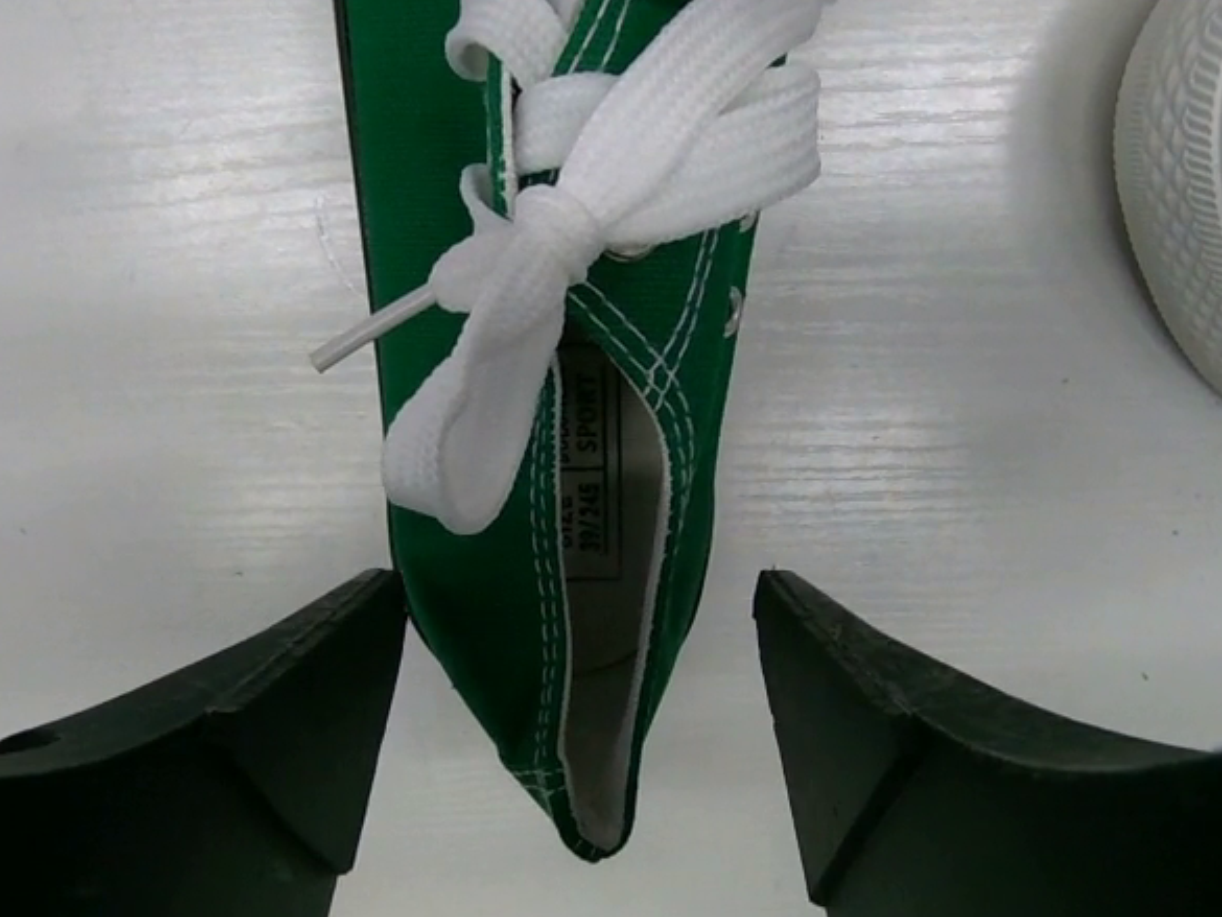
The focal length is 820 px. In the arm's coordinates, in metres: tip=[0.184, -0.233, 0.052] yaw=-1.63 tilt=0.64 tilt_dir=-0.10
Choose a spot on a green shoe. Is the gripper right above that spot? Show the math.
Green shoe: pixel (638, 120)
Spot straight below the gripper: (577, 587)
Gap right in the picture: about 0.009 m
Gap up in the picture: about 0.072 m
Picture right, in the arm's axes = (cos(yaw), sin(yaw)) = (cos(-1.63), sin(-1.63)) = (-0.059, -0.998)
Picture up, in the arm's axes = (-sin(yaw), cos(yaw)) = (0.998, -0.059)
Move = gap right * picture right + gap up * picture up = 0.009 * (-0.059, -0.998) + 0.072 * (0.998, -0.059) = (0.071, -0.013) m
Target = tip + move = (0.184, -0.233) + (0.071, -0.013) = (0.255, -0.246) m
Length of the move = sqrt(0.071^2 + (-0.013)^2) = 0.072 m
Lined up (within 0.02 m)? 0.072 >= 0.02, so no
